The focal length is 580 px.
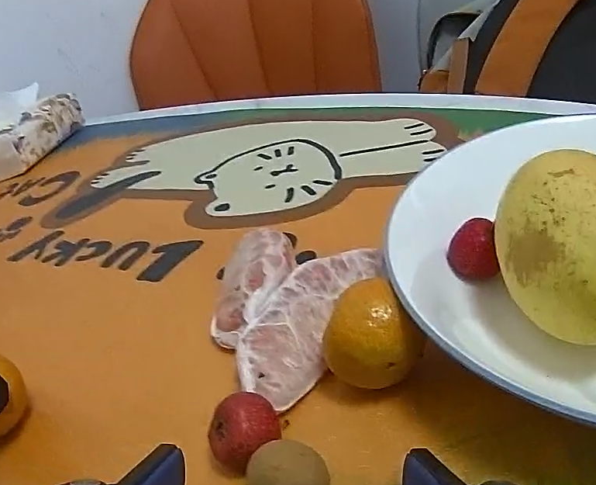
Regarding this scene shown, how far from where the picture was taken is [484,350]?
0.622ft

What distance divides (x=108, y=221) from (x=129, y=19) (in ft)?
2.633

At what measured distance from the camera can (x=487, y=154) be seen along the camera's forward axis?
268mm

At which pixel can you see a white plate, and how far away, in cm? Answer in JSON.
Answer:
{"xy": [438, 294], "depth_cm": 20.5}

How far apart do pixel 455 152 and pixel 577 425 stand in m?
0.142

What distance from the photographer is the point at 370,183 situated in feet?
1.156

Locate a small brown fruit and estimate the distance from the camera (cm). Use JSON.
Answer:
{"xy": [288, 482], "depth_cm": 15.7}

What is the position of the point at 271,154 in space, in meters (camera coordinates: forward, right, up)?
(0.438, -0.020, 0.068)

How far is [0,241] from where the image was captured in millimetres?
450

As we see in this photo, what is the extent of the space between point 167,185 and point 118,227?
0.061m

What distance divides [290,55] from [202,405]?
3.085ft

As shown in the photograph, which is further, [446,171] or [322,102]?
[322,102]

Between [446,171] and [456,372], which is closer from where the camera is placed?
[456,372]

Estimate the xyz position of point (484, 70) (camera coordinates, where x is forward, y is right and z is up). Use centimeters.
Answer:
(63.1, 21.5, 20.5)

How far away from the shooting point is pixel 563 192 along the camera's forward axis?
174 millimetres

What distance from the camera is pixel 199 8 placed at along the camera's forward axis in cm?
107.3

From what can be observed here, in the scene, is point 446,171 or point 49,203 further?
point 49,203

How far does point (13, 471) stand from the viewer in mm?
215

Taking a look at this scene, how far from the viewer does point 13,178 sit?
61.7 centimetres

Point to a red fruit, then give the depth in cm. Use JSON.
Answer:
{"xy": [474, 247], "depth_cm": 22.2}
